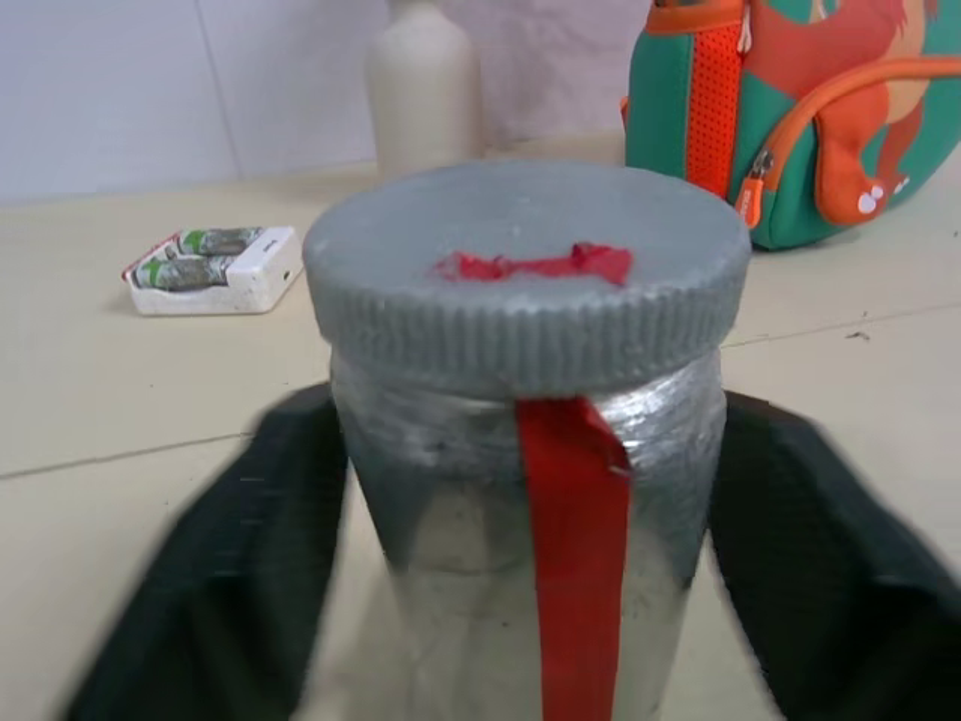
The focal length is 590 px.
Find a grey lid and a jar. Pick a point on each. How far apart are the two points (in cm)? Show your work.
Grey lid: at (602, 319), depth: about 5.4 cm
Jar: at (548, 624), depth: about 6.7 cm
Offset in the image plane: about 3.4 cm
Depth offset = 6.7 - 5.4 = 1.3 cm
Straight-line distance = sqrt(offset in the image plane^2 + depth offset^2) = sqrt(3.4^2 + 1.3^2) = 3.6 cm
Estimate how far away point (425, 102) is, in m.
0.39
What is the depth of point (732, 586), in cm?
7.7
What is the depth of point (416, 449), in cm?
6.3
